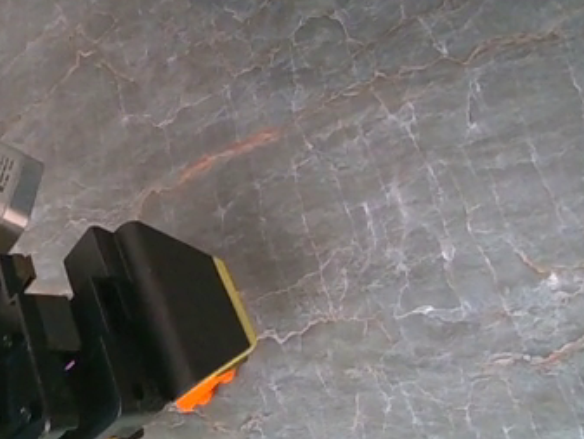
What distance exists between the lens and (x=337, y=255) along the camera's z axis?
27.2cm

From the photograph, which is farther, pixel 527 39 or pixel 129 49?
pixel 129 49

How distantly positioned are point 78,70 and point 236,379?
0.187m

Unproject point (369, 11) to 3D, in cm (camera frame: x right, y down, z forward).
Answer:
(3.0, -8.2, 27.6)

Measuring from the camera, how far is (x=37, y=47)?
375mm

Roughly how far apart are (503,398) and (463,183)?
0.075m

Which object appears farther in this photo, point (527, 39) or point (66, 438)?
point (527, 39)

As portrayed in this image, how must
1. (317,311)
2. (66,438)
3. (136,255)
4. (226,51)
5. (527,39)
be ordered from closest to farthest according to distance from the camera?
(66,438), (136,255), (527,39), (317,311), (226,51)

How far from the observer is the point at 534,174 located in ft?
0.788

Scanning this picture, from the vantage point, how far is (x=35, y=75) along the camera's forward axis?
0.374m

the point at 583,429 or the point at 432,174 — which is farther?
the point at 432,174

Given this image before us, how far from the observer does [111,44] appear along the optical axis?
345 mm

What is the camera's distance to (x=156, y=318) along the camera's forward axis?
19.7 centimetres

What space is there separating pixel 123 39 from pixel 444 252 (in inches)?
7.72

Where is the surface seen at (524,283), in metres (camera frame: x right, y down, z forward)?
(0.077, 0.022, 0.238)

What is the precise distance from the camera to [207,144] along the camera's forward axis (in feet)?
1.013

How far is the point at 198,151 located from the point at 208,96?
0.026m

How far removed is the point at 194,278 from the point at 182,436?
115mm

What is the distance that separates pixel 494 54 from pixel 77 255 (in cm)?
16.0

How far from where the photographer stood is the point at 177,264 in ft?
0.705

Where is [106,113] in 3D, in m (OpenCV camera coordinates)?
(-0.096, -0.055, 0.343)

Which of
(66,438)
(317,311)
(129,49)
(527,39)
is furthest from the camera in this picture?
(129,49)

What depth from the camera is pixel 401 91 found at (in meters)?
0.266
